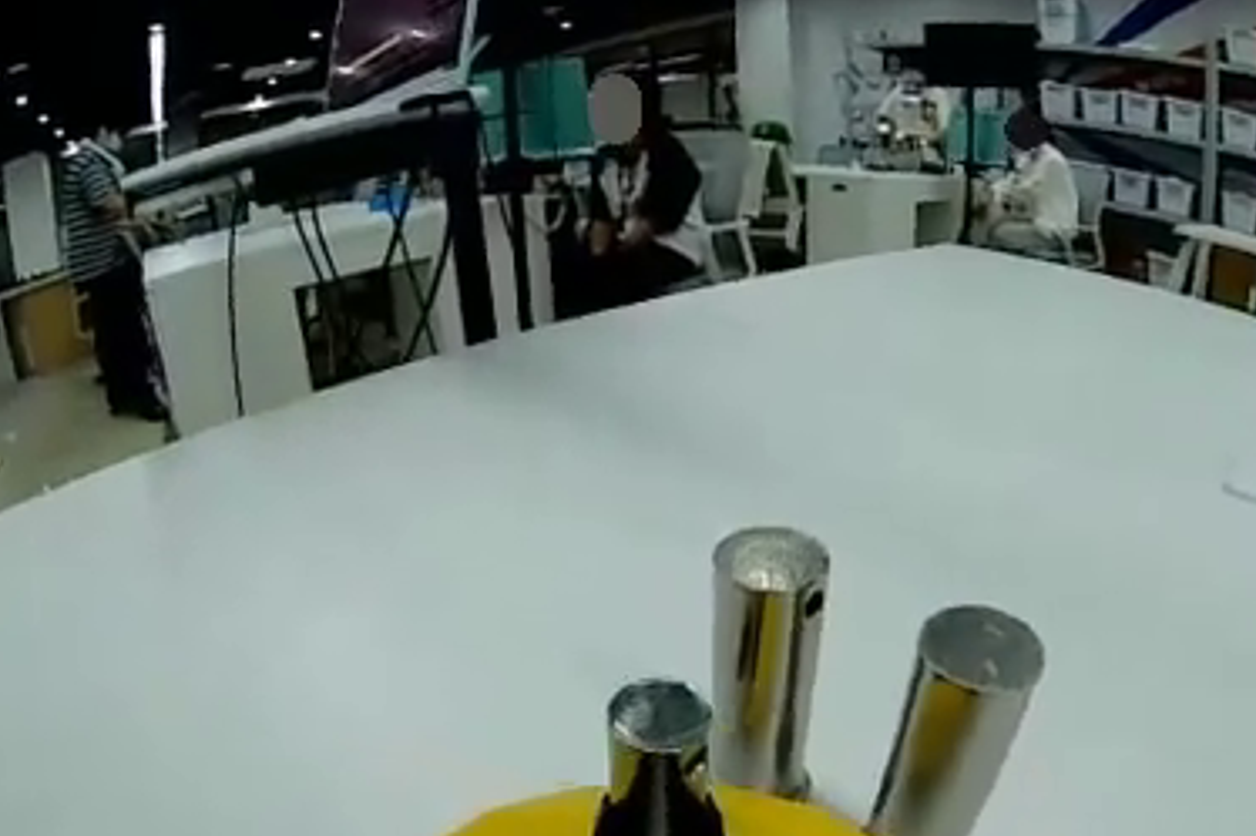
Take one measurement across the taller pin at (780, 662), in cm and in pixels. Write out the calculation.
Real size ≈ 1.8 cm
Edges: (714, 661), (818, 663)
Size in pixels = sqrt((818 - 714)^2 + (663 - 661)^2) = 104 px
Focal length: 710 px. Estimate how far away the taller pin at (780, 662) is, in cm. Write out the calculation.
Distance from the camera = focal length * real size / size in pixels = 710 * 1.8 / 104 = 12.3 cm
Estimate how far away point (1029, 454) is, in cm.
28.5
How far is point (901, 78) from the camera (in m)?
4.481
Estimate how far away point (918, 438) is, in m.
0.306
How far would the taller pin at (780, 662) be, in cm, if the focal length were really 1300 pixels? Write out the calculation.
Distance from the camera = focal length * real size / size in pixels = 1300 * 1.8 / 104 = 22.5 cm
